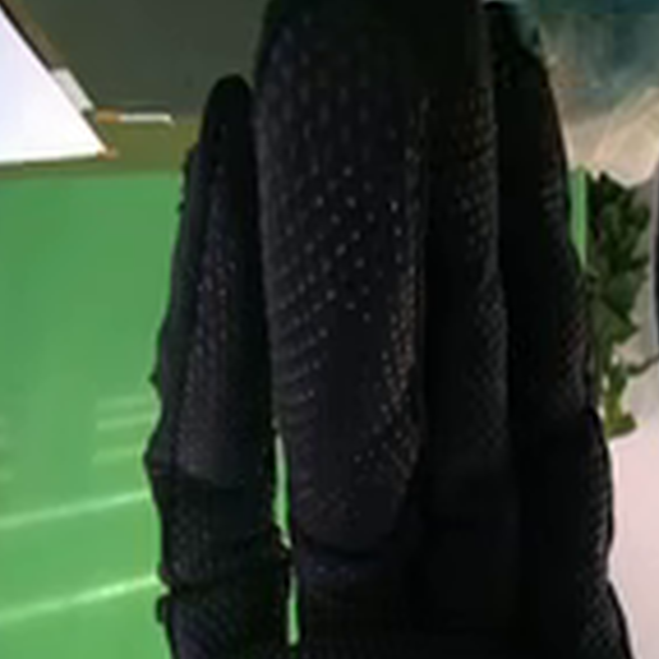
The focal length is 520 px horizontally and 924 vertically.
The surface at (76, 403) is how far from the camera (inches)? 46.6 inches
Check: the surface at (182, 99) nearer than 15 inches to camera? Yes
I need the actual distance from the surface at (80, 228) to the surface at (2, 606), not the on-screen one. Use inches. 18.7 inches
How far from the camera would you say the surface at (89, 209) is (inches)? 46.8 inches
How far is the surface at (80, 228) from me, looking through this camera (inches)? 46.6 inches
What depth does the camera see the surface at (43, 564) at (inches)? 46.4 inches
